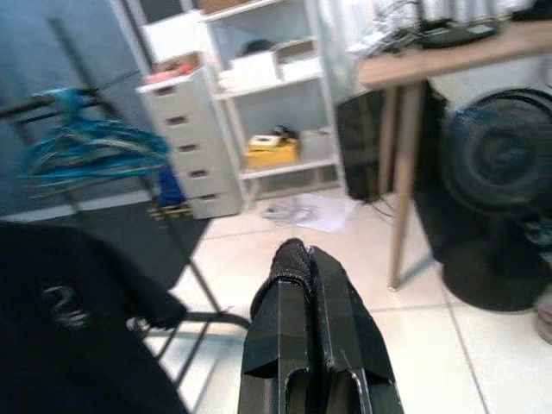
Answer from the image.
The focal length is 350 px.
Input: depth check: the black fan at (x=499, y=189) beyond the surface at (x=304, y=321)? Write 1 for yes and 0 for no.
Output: 1
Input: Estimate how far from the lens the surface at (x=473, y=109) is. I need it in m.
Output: 0.922 m.
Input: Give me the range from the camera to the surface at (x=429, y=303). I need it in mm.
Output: 1079 mm.
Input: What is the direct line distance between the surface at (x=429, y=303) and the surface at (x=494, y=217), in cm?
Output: 31.8 cm.
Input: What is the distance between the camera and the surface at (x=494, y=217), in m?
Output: 0.953 m.
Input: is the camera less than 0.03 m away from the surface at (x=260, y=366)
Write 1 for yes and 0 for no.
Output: 0
